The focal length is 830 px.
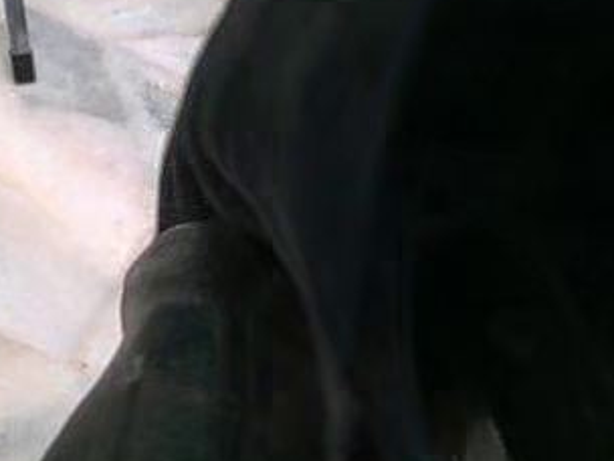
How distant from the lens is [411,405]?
7.9cm

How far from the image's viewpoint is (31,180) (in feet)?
2.637

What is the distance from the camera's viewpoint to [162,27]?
925 mm

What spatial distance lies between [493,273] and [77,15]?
908 millimetres

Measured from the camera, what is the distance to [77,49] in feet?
2.910

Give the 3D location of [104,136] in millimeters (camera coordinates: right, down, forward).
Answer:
(-211, -97, 844)

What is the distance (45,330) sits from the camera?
0.739 m

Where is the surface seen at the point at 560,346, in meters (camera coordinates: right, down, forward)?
(0.021, 0.010, 0.069)

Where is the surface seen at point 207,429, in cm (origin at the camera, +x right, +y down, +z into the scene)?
(-0.7, 1.4, 6.0)

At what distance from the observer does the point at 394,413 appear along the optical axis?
79 millimetres

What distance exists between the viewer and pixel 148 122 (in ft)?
2.835

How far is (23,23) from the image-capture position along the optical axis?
0.822 m

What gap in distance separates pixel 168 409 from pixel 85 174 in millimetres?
792

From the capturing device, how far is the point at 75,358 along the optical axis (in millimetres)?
734
